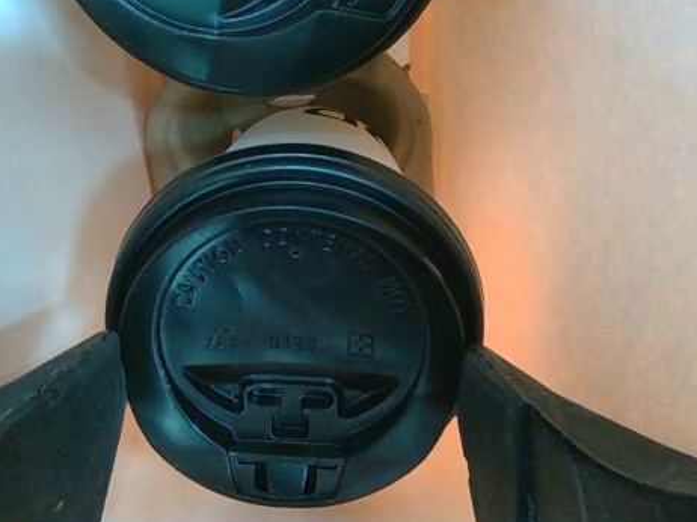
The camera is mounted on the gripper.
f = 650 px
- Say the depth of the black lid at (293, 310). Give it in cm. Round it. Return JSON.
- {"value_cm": 13}
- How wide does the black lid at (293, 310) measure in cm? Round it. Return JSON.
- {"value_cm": 8}
